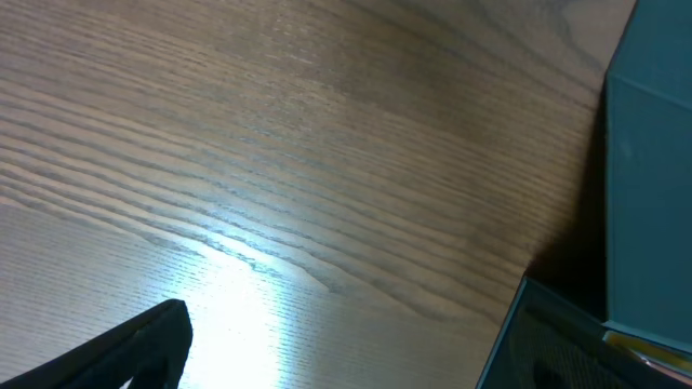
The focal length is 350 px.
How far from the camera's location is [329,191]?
0.846 ft

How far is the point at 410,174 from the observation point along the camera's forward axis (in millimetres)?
261

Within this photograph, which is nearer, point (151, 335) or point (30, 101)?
point (151, 335)

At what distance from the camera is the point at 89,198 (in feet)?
0.800

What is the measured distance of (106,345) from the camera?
6.7 centimetres

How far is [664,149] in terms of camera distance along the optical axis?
25.6cm

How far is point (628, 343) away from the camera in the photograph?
20.4cm

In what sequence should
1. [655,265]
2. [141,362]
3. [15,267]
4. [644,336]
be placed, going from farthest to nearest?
[15,267] > [655,265] > [644,336] > [141,362]

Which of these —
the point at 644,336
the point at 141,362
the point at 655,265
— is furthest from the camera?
the point at 655,265

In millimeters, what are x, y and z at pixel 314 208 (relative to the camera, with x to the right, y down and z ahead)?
(-26, 9, 259)

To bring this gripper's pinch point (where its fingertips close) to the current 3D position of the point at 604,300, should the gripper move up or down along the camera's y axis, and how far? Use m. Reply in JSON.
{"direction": "down", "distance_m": 0.028}

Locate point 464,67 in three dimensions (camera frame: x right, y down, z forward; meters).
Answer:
(0.083, -0.093, 0.253)

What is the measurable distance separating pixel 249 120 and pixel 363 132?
81 millimetres

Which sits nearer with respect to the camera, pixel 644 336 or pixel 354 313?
pixel 644 336

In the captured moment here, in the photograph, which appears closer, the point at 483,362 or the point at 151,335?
the point at 151,335

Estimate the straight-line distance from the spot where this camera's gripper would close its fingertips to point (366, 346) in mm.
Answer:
203

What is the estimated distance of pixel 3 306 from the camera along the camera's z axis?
25.0 centimetres

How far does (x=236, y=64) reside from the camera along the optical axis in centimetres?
24.0

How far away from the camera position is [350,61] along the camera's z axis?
246mm

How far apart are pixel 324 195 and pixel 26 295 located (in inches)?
8.92

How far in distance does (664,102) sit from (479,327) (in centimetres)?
22.7

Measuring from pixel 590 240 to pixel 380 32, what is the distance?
0.763 feet

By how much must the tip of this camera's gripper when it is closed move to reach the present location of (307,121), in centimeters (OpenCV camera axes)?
(-2.9, -8.6, 15.4)

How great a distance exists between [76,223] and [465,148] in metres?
0.285

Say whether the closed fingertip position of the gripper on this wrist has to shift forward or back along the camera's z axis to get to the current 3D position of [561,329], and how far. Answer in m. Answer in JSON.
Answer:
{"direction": "back", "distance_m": 0.021}

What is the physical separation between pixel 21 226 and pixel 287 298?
7.57 inches

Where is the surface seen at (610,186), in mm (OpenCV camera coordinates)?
(173, -6, 230)
